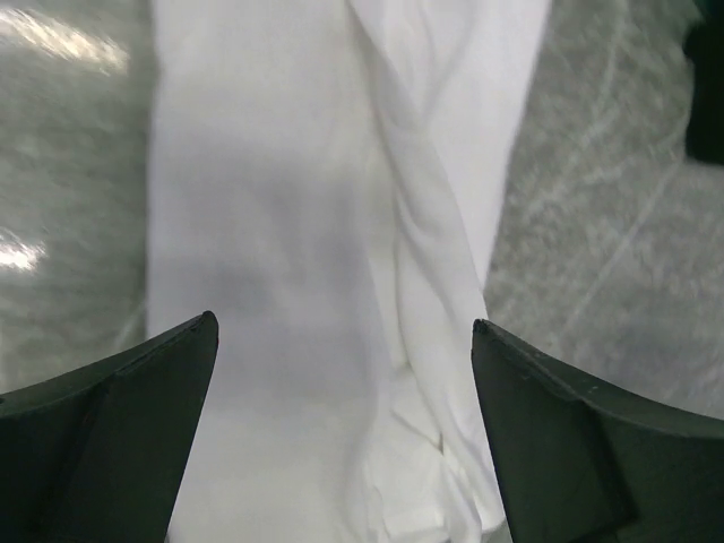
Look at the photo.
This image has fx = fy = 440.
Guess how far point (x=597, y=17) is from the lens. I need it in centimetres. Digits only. 27.7
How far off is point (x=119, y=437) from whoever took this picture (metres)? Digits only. 0.091
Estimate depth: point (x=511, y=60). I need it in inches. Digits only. 10.1
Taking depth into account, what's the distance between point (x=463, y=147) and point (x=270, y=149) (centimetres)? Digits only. 11.3
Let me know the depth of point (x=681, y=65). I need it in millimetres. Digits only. 328
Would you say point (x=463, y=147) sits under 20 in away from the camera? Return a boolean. True
